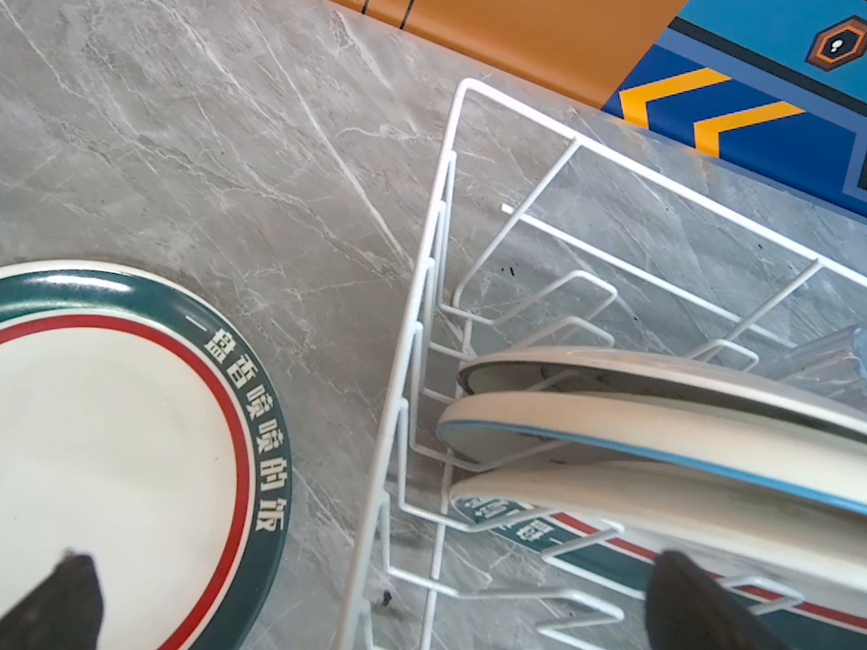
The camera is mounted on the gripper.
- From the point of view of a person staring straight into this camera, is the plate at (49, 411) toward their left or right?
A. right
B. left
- A.
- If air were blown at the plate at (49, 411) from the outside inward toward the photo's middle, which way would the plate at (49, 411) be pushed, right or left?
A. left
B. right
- B.
